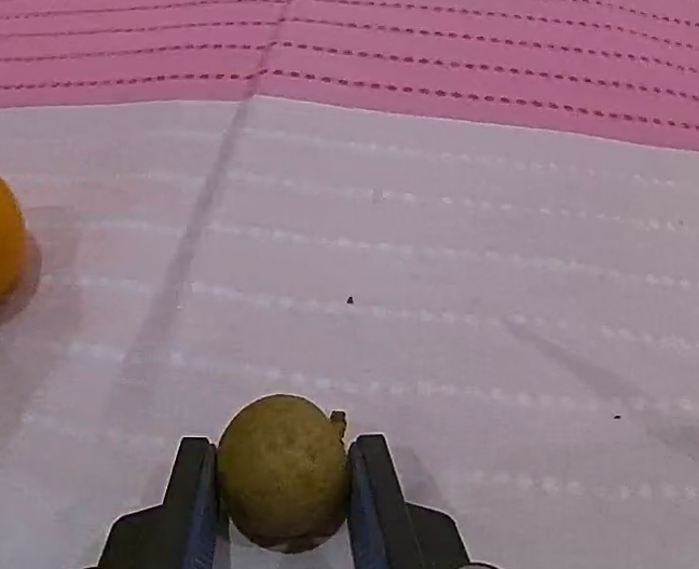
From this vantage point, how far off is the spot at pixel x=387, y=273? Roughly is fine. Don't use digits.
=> Sixteen centimetres.
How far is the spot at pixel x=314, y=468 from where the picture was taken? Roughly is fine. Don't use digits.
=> Eleven centimetres.
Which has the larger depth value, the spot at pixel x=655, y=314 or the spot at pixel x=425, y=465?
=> The spot at pixel x=655, y=314.
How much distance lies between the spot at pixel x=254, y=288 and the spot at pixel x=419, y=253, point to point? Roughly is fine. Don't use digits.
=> Four centimetres.
